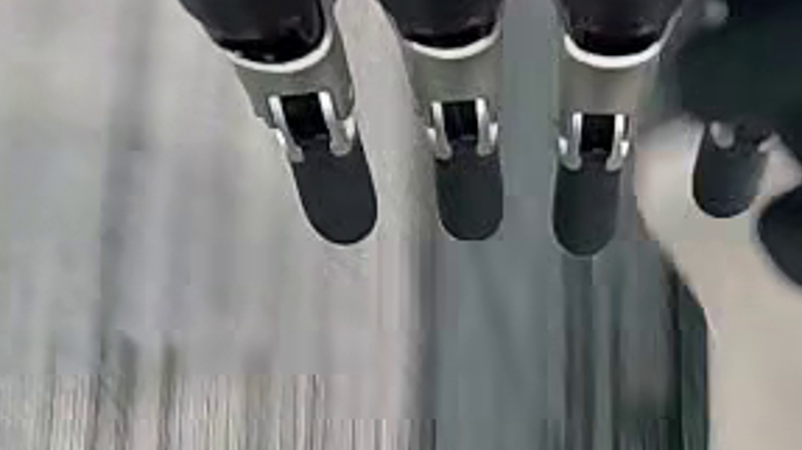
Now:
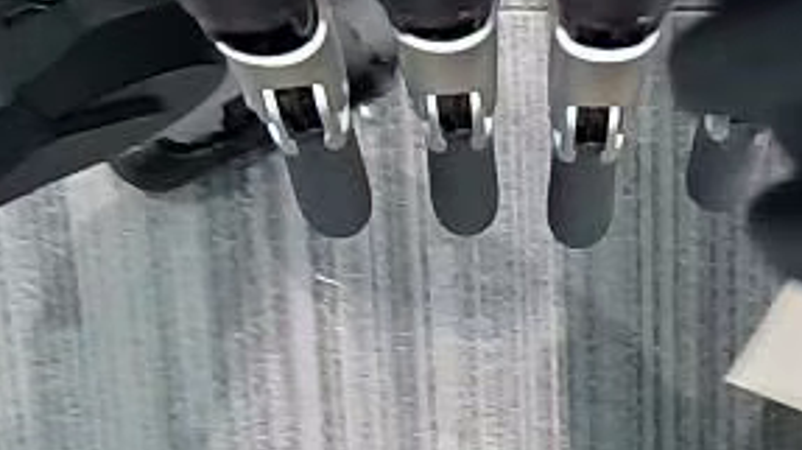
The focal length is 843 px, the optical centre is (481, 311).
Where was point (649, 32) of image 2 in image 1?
on the gripper
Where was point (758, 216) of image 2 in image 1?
on the gripper
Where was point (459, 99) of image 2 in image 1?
on the gripper
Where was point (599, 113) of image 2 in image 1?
on the gripper
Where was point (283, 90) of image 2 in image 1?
on the gripper
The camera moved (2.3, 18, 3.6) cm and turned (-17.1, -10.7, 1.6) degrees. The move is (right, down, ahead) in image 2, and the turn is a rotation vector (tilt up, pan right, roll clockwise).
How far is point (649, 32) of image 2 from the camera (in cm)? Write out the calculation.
Match in image 1: it moves with the camera, so can't triangulate
Depth by eye ≈ 13.5 cm
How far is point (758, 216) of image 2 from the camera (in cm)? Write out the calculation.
Match in image 1: it moves with the camera, so can't triangulate
Depth by eye ≈ 7.1 cm
